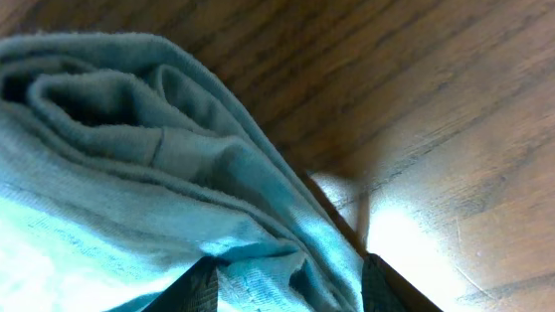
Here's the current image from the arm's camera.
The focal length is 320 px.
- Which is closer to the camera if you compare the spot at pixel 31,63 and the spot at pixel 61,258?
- the spot at pixel 31,63
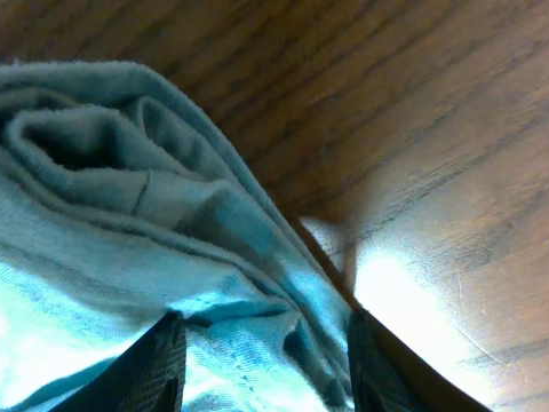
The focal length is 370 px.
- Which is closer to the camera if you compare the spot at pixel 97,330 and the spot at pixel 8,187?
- the spot at pixel 8,187
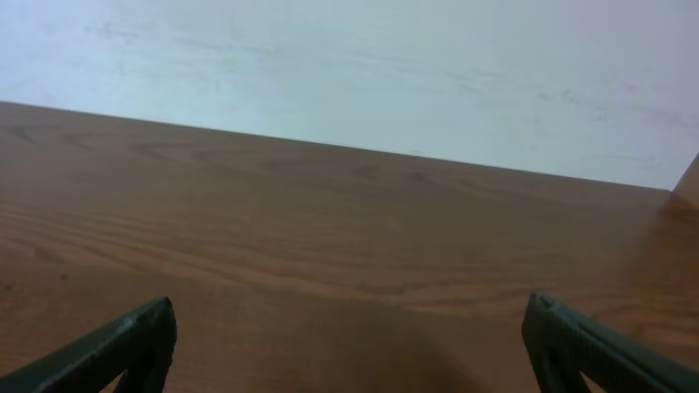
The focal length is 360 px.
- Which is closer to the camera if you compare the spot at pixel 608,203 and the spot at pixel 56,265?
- the spot at pixel 56,265
